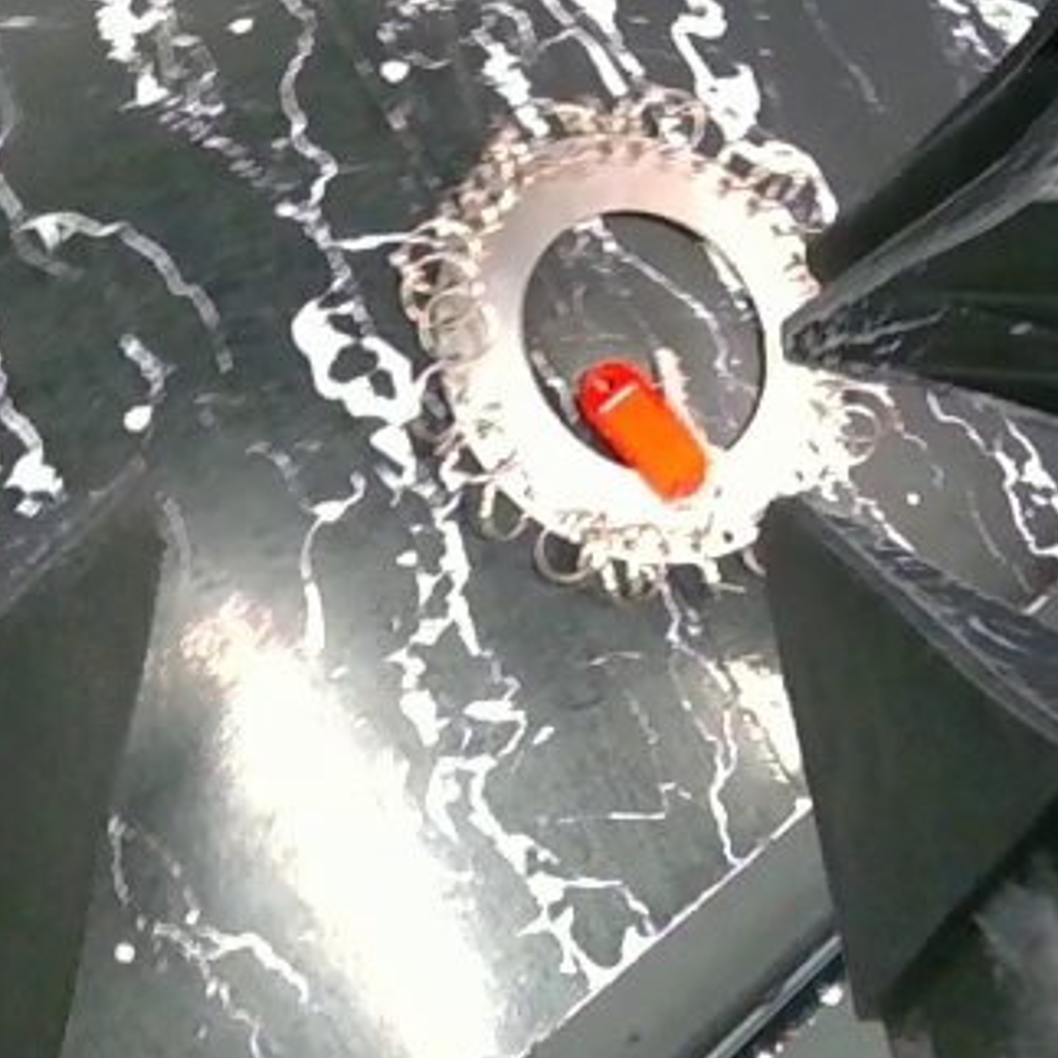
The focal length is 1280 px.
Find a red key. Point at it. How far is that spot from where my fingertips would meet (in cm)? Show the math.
Where the fingertips would meet: at (469, 512), depth ~ 14.9 cm
Red key: at (653, 440), depth ~ 38.5 cm
Ahead = object depth - fingertip depth = 38.5 - 14.9 = 23.6 cm
Right of the fingertips ~ 5.2 cm
Down from the fingertips ~ 0.9 cm
Straight-line distance = sqrt(ahead**2 + right**2 + down**2) = sqrt(23.6**2 + 5.2**2 + 0.9**2) = 24.2 cm
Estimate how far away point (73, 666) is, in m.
0.121
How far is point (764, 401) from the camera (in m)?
0.410
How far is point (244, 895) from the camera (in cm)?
31.8
